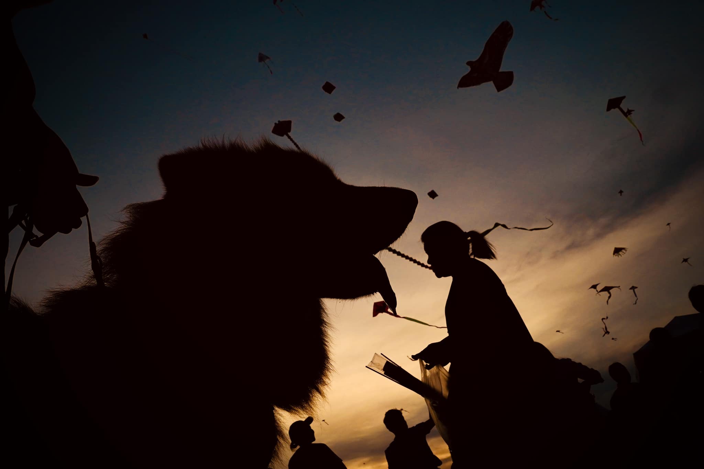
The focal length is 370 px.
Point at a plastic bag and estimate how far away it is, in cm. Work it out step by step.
Location: (434, 405)
Edge pixels: (424, 361), (450, 449)
Apparent size = sqrt((450 - 424)^2 + (449 - 361)^2) = 92 px
Physical size ≈ 30.0 cm
Depth = focal length * physical size / apparent size = 370 * 30.0 / 92 = 120.7 cm
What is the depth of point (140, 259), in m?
0.685
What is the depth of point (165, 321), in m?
0.645
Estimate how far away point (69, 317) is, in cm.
63.6
